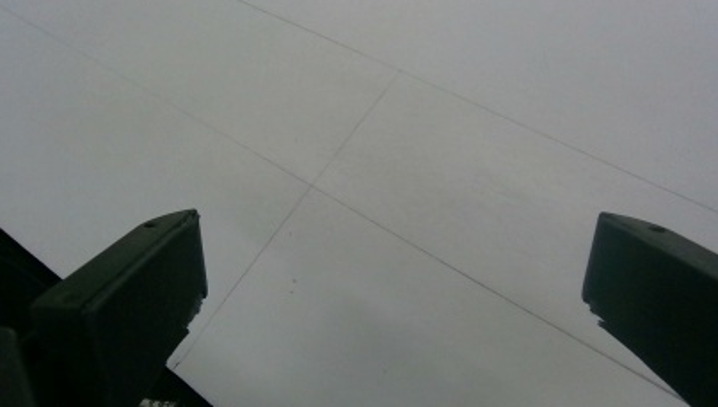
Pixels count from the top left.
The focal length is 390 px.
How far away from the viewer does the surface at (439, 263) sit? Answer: 7.4 inches
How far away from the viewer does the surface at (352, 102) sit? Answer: 9.0 inches
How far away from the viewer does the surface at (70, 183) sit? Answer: 8.5 inches
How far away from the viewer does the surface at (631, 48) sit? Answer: 9.2 inches
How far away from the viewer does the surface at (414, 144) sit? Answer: 8.5 inches
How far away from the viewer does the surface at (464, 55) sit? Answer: 9.4 inches
